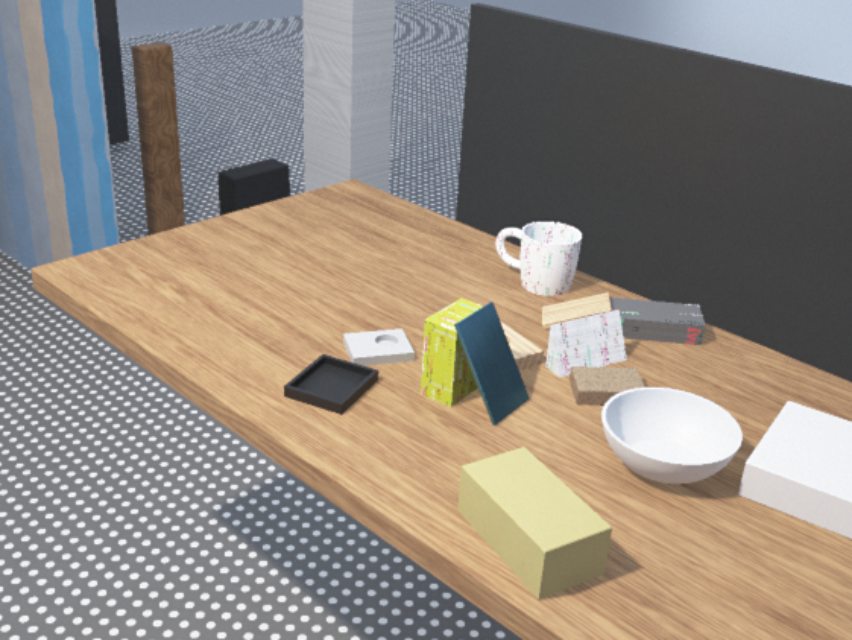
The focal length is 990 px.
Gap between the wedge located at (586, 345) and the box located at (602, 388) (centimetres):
0.9 cm
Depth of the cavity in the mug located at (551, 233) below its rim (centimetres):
6.8 cm
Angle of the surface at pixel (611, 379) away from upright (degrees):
90 degrees
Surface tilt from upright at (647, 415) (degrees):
35 degrees
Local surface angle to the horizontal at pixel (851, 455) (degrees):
0 degrees
